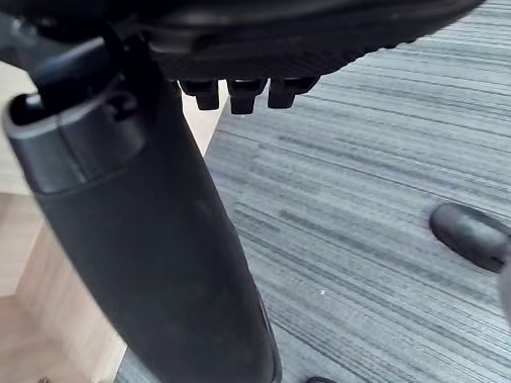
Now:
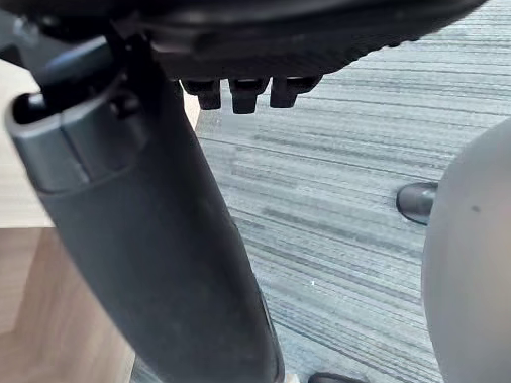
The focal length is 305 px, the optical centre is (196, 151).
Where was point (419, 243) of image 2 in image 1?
[442, 267]
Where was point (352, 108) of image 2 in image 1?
[388, 119]
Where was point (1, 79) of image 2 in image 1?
hidden
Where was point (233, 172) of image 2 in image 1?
[252, 169]
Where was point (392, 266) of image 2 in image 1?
[409, 287]
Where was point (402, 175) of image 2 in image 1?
[432, 195]
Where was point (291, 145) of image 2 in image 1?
[317, 149]
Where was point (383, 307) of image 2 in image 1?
[393, 327]
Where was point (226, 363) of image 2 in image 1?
on the gripper
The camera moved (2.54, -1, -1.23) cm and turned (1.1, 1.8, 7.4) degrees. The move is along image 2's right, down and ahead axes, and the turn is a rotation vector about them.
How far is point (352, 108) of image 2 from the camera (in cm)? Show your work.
In image 1: (388, 119)
Lens distortion: small
Corrected for the turn = (388, 119) rotated by (-1.1, -1.8, -7.4) degrees = (369, 102)
Parallax in x = 369 − 352 = 17 px
Pixels from centre = 369 − 196 = 173 px
Depth = (focal length × move right − pixels from centre × move ahead) ÷ parallax = (305 × 2.54 − 173 × (-1.23)) ÷ 17 = (774.7 − (-212.79)) ÷ 17 = 987.49 ÷ 17 = 58.1 cm
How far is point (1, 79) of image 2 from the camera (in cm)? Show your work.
In image 1: hidden, so can't triangulate
Depth ≈ 34.3 cm
